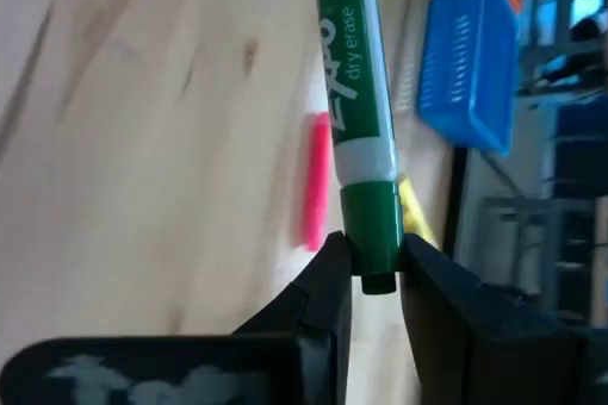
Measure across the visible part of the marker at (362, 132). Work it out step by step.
Physical span: about 1.6 cm
Edge pixels: (332, 137), (392, 129)
Span in pixels = sqrt((392 - 332)^2 + (137 - 129)^2) = 61 px
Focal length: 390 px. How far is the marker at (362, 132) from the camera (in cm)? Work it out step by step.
Distance = focal length * physical span / span in pixels = 390 * 1.6 / 61 = 10.2 cm
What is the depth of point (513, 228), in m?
3.175
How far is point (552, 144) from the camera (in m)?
4.404
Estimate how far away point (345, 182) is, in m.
0.101
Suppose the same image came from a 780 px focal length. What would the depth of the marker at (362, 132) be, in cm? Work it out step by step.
Distance = focal length * physical span / span in pixels = 780 * 1.6 / 61 = 20.5 cm
